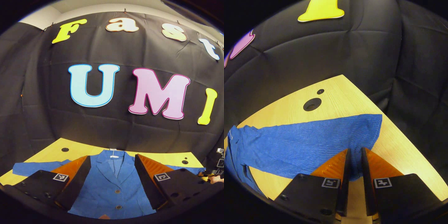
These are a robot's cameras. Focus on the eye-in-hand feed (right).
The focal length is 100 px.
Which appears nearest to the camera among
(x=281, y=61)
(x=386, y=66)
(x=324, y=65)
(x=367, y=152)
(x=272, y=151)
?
(x=367, y=152)

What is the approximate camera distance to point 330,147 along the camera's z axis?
16.6cm

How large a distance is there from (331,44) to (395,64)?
0.366 meters

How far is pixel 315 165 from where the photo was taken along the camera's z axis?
0.142 meters

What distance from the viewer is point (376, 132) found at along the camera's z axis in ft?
0.504

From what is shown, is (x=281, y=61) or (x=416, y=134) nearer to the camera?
(x=281, y=61)

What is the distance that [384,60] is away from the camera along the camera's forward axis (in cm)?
39.0

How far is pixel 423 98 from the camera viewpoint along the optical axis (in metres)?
0.360

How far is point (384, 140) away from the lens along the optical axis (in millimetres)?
156

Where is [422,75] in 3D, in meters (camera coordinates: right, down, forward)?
(0.403, -0.209, 0.313)

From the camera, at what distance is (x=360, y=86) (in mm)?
483

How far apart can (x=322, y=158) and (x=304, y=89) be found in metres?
0.324

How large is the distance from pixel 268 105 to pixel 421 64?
2.428ft

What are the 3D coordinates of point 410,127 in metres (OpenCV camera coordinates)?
(0.469, 0.111, 0.499)

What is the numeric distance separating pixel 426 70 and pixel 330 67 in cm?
44.8

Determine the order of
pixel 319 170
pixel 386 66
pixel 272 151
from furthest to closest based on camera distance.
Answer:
pixel 386 66, pixel 272 151, pixel 319 170

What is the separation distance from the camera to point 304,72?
1.146ft

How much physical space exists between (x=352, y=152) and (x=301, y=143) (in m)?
0.100

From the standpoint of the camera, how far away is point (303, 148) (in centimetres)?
17.3

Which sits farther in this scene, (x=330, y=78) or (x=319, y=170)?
(x=330, y=78)

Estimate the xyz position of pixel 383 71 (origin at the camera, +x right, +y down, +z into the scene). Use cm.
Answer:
(23.7, -24.9, 44.0)

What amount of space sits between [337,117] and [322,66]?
0.263 meters
